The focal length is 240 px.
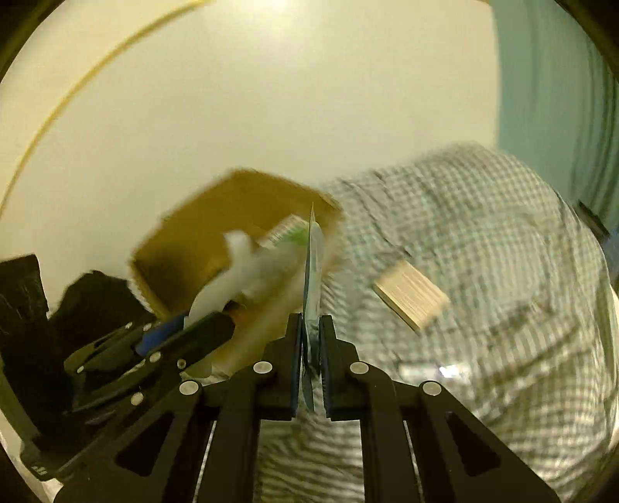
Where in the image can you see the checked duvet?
(484, 240)

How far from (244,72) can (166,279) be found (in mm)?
405

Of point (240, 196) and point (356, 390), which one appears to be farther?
point (240, 196)

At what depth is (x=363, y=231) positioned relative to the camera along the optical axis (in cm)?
48.5

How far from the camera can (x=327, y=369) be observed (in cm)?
7.8

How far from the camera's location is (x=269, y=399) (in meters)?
0.07

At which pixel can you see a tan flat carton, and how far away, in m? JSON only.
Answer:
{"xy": [412, 296], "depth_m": 0.364}

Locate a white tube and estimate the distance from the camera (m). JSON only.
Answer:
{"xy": [433, 372], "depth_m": 0.292}

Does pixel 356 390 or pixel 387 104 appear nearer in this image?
pixel 356 390

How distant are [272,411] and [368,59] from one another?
0.52 m

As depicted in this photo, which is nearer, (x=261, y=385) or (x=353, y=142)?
(x=261, y=385)

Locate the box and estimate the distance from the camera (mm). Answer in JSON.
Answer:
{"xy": [217, 217], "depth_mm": 433}

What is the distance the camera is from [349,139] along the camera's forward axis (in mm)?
465

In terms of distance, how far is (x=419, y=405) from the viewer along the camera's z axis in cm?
6.1

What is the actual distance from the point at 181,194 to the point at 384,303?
1.553 ft

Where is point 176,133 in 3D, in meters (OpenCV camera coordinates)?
(-0.253, -0.240, 0.366)

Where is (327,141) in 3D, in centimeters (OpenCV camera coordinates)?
(4.3, -24.5, 46.6)

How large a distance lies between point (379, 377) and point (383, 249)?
41.0 cm

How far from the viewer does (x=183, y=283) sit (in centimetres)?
41.2

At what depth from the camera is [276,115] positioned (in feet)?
1.33

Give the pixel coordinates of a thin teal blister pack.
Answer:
(312, 279)

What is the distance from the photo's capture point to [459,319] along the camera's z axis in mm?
321
